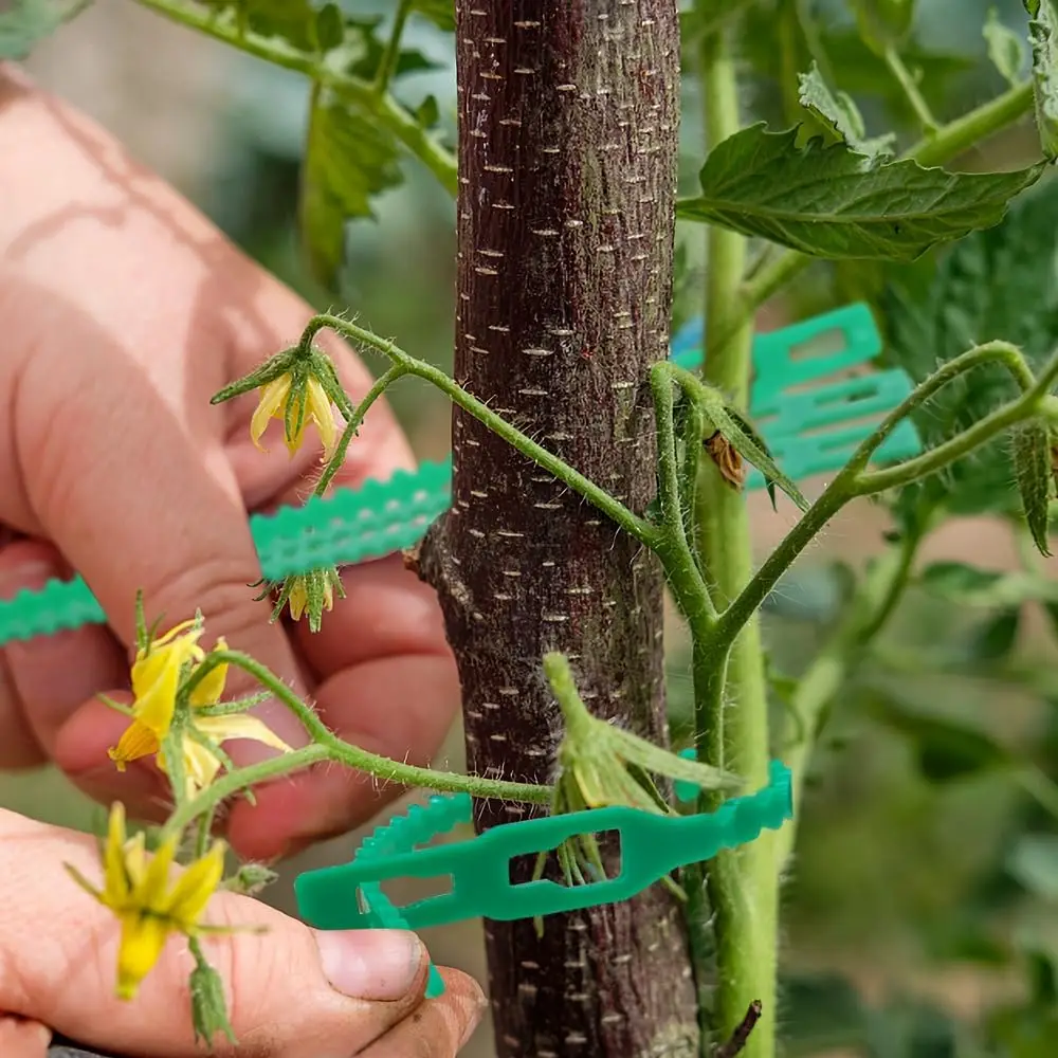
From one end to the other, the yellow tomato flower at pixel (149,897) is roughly 2.1 centimeters.
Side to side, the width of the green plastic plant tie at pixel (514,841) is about 1.2 centimeters.
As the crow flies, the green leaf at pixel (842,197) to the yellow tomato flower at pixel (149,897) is 13.0 centimeters.
